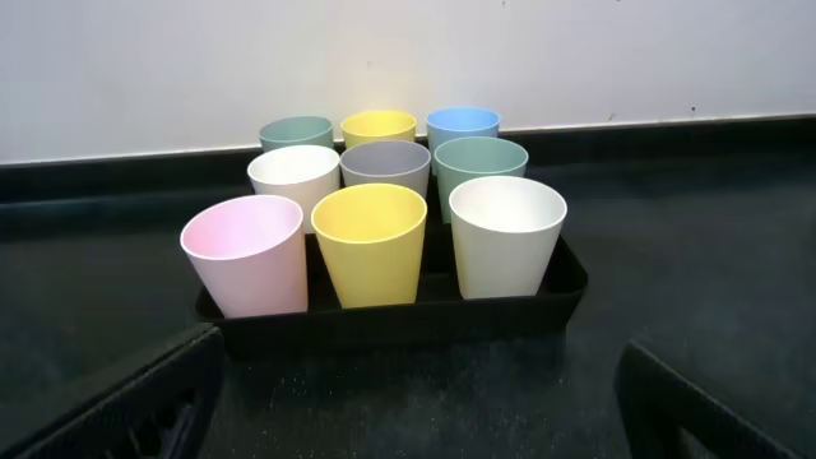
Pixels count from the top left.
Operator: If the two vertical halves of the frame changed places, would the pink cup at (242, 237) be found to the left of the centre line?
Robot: no
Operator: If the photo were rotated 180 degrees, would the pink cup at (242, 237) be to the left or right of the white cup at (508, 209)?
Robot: right
